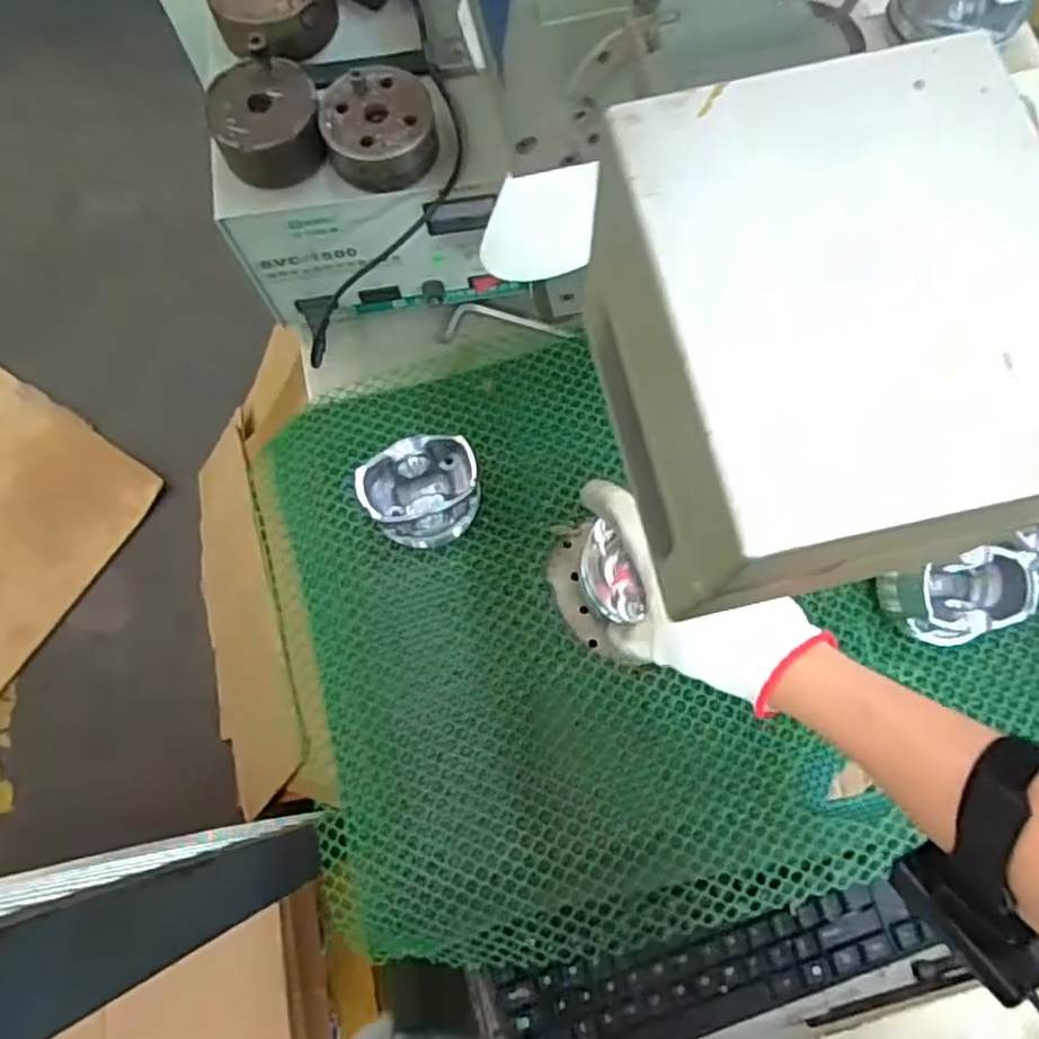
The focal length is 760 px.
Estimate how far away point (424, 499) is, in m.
0.521
